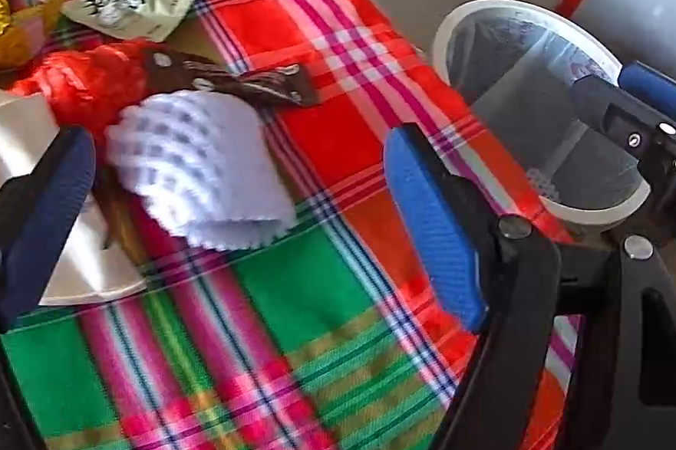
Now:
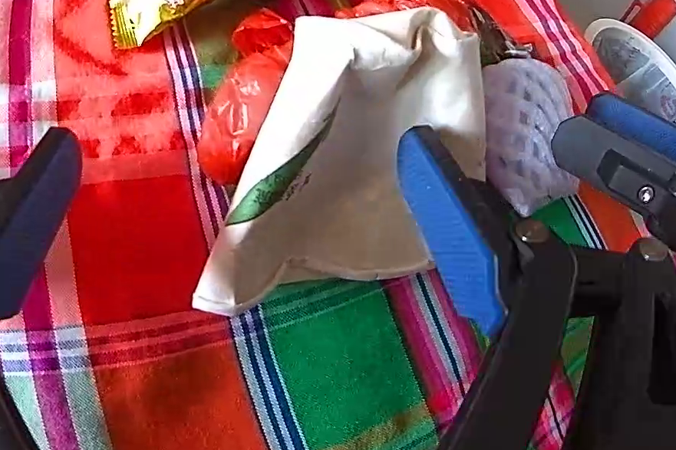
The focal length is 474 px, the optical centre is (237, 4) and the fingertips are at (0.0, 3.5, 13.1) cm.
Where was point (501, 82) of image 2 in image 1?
[133, 122]
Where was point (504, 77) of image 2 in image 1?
[137, 117]
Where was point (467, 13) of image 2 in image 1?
[138, 61]
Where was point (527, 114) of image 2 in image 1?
[162, 147]
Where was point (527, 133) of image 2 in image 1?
[158, 165]
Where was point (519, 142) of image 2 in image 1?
[149, 174]
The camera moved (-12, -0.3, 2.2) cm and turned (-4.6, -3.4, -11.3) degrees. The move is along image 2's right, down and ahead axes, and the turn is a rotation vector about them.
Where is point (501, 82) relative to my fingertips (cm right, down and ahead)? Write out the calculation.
Match in image 1: (133, 122)
Lens distortion: too large to triangulate
Depth by eye ≈ 13.4 cm
Right of the camera ≈ 8.5 cm
Down from the camera ≈ 2.5 cm
Offset = (right, down, depth) - fingertips = (8.5, 2.5, 13.4) - (0.0, 3.5, 13.1) = (8.5, -1.0, 0.3) cm
Between the fingers? no
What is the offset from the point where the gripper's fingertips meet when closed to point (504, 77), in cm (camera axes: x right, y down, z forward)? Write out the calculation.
Match in image 1: (137, 117)
Lens distortion: too large to triangulate
Depth by eye ≈ 13.5 cm
Right of the camera ≈ 8.7 cm
Down from the camera ≈ 2.3 cm
Offset = (right, down, depth) - fingertips = (8.7, 2.3, 13.5) - (0.0, 3.5, 13.1) = (8.7, -1.2, 0.4) cm
Between the fingers? no
